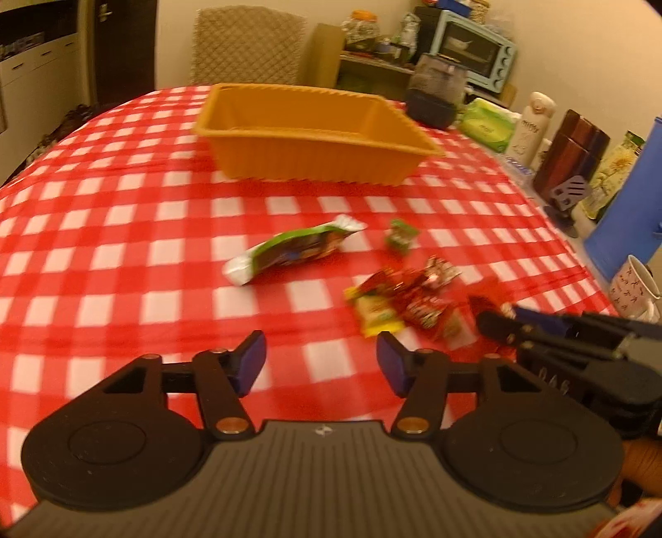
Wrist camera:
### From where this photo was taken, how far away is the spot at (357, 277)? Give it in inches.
The camera is 10.2 in from the spot at (357, 277).

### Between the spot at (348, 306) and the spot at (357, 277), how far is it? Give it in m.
Somewhere around 0.033 m.

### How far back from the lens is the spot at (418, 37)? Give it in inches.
It's about 43.4 in away.

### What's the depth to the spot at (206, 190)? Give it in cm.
Its depth is about 30.5 cm.

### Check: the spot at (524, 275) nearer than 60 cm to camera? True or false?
True.

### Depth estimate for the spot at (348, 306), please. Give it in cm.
Estimated at 23.6 cm.

